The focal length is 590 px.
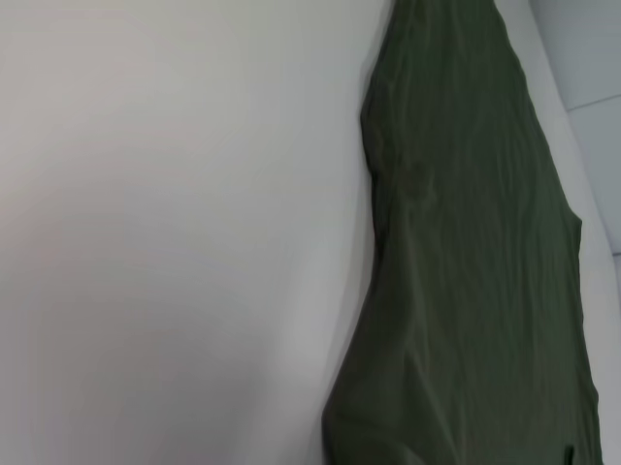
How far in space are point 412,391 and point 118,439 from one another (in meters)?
0.141

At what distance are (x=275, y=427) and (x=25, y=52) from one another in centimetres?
12.9

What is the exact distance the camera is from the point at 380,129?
0.292m

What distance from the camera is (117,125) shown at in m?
0.159

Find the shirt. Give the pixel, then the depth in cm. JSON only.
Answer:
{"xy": [466, 252], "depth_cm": 38.6}

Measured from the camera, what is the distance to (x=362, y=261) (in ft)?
0.875

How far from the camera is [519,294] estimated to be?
1.591 ft

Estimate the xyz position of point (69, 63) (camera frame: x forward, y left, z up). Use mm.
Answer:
(150, 59, 43)

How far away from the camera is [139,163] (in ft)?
0.535

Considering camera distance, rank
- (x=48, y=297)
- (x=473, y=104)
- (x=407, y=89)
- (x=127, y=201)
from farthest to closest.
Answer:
(x=473, y=104) → (x=407, y=89) → (x=127, y=201) → (x=48, y=297)

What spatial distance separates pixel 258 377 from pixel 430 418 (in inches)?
3.82

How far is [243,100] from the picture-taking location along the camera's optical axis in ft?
0.693

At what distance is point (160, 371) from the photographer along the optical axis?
155mm

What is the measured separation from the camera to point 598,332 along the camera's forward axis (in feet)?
2.709

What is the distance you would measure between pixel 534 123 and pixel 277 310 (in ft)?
1.887

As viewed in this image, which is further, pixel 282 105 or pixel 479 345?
pixel 479 345

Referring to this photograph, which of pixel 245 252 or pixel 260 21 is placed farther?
pixel 260 21

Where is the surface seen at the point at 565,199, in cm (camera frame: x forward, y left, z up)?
(77.2, -33.8, 4.8)
